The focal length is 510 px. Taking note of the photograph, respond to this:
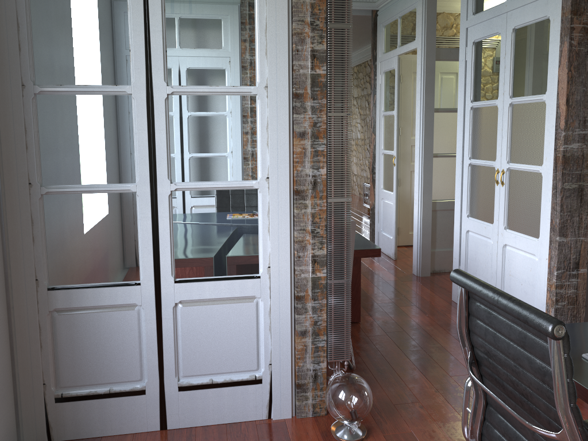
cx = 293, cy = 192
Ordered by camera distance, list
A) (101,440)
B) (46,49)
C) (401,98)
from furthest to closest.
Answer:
(401,98) > (101,440) > (46,49)

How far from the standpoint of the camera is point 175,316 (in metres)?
2.39

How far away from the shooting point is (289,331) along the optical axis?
2.46 metres

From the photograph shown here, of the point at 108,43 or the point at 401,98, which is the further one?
the point at 401,98

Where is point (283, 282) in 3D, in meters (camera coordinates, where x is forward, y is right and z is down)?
(2.43, -0.05, 0.43)

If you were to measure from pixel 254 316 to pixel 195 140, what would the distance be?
0.88 meters

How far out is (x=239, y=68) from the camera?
7.56ft

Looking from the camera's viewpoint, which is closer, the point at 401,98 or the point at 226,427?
the point at 226,427

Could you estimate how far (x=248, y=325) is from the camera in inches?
96.3

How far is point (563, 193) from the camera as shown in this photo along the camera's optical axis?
2520mm

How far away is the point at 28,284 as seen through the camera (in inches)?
87.7

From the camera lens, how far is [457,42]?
6.03 meters

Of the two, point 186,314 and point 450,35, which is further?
point 450,35

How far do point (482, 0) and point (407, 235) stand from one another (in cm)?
314

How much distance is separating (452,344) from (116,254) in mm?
2251

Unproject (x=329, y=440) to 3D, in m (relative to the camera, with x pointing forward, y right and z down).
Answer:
(2.34, 0.16, 1.14)

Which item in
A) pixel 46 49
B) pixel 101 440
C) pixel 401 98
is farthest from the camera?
pixel 401 98

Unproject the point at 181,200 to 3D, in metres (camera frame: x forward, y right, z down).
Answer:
(2.33, -0.51, 0.04)

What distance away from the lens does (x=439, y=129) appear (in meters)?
4.90

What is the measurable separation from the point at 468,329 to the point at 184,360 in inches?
57.6

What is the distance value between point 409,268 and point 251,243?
318 centimetres

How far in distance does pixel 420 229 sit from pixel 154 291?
3.14 m

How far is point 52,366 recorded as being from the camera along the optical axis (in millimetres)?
2307
